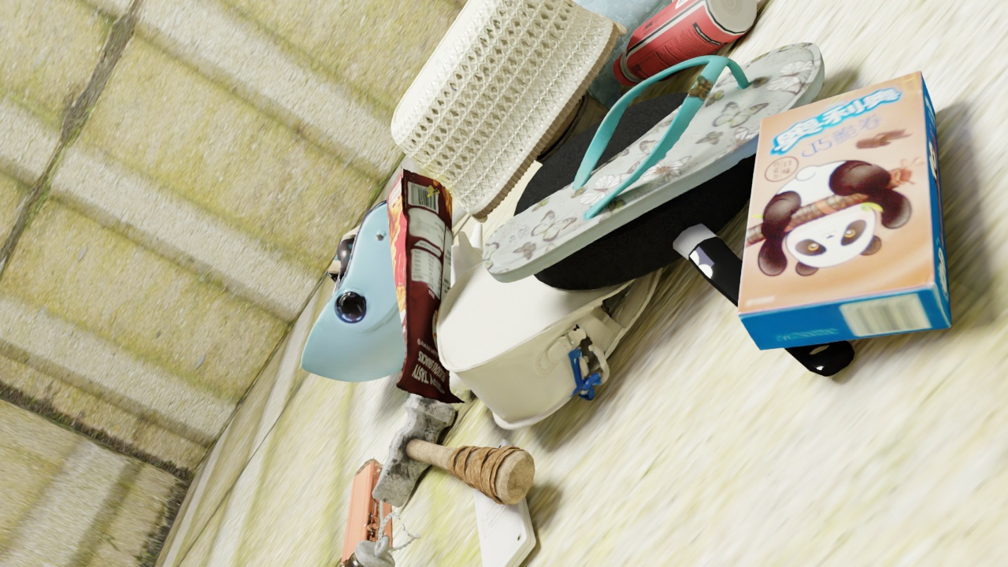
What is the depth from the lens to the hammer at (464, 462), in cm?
65.0
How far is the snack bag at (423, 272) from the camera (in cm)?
67.4
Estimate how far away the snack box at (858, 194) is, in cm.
37.5
